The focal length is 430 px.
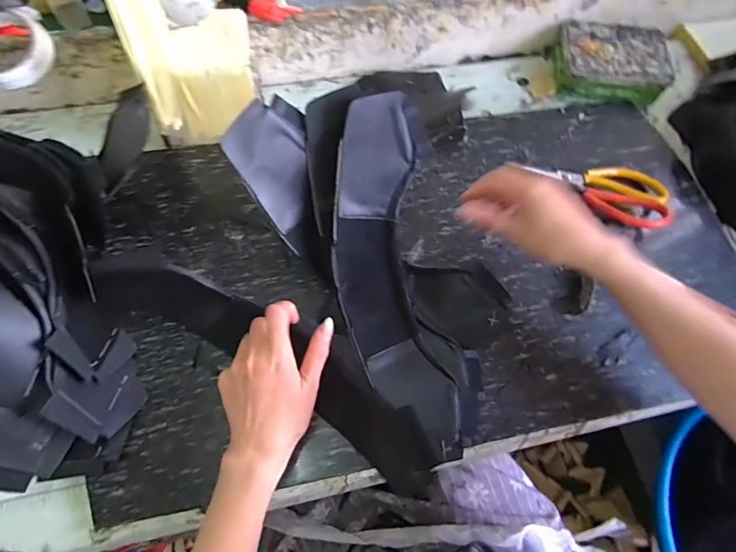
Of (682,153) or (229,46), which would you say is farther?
(682,153)

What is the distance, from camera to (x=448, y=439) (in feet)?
1.273

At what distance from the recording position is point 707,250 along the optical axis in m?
0.540

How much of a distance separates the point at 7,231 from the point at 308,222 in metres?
0.262

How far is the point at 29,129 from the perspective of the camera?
1.852ft

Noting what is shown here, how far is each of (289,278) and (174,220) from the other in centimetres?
15.3

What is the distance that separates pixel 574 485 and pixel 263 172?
1184 millimetres

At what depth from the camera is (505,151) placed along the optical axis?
57.4 cm

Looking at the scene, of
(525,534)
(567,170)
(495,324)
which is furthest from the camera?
(567,170)

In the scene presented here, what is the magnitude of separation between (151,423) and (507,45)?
0.717 meters

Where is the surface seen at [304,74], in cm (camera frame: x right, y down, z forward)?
(-9.4, -29.5, 62.9)

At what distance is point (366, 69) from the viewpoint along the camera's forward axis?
0.645 meters

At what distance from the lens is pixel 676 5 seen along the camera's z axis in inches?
28.40

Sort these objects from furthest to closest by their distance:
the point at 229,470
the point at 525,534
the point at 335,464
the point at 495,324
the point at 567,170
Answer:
1. the point at 567,170
2. the point at 525,534
3. the point at 495,324
4. the point at 335,464
5. the point at 229,470

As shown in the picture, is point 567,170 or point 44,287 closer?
point 44,287

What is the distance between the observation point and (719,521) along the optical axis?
32.00 inches

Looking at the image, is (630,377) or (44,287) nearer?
(44,287)

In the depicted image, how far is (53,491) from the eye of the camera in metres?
0.397

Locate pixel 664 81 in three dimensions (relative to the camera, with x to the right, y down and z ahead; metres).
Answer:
(0.428, -0.281, 0.619)

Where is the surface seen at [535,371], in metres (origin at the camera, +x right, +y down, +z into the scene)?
(0.176, 0.100, 0.451)

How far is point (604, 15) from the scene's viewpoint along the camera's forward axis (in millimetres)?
672

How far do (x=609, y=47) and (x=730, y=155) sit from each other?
23.3 cm

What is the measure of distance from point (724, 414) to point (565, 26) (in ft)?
1.892
